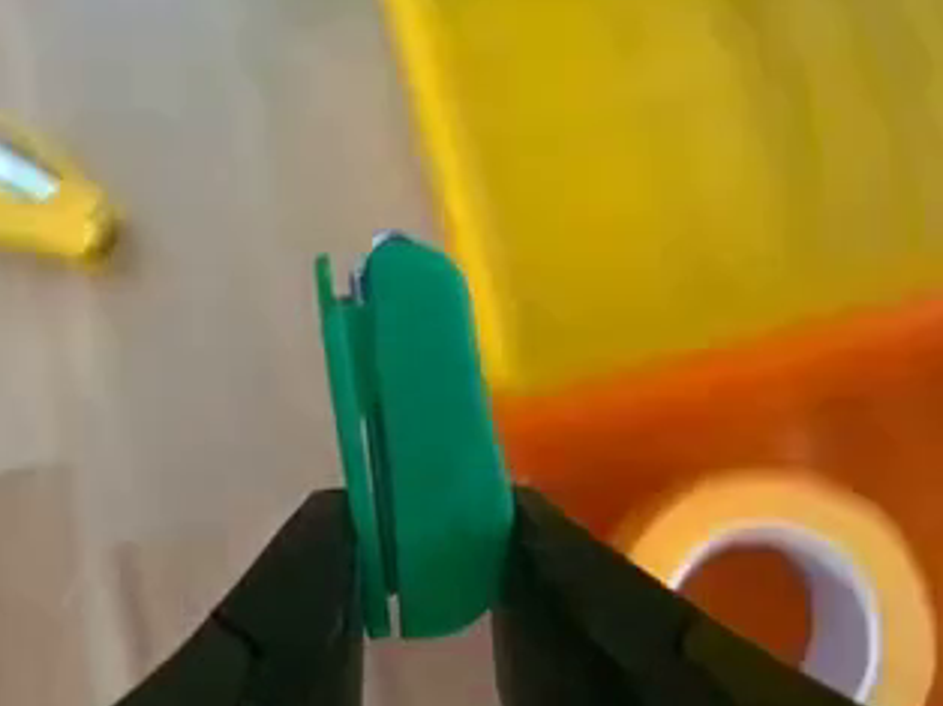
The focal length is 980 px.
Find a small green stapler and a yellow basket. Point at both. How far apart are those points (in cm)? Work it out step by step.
Small green stapler: at (409, 434), depth ≈ 9.4 cm
Yellow basket: at (776, 64), depth ≈ 21.9 cm
Gap in the image plane ≈ 11.8 cm
Depth gap = 21.9 - 9.4 = 12.5 cm
Total distance = sqrt(gap in the image plane^2 + depth gap^2) = sqrt(11.8^2 + 12.5^2) = 17.2 cm
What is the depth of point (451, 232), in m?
0.163
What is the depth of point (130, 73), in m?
0.229
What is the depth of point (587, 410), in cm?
15.8
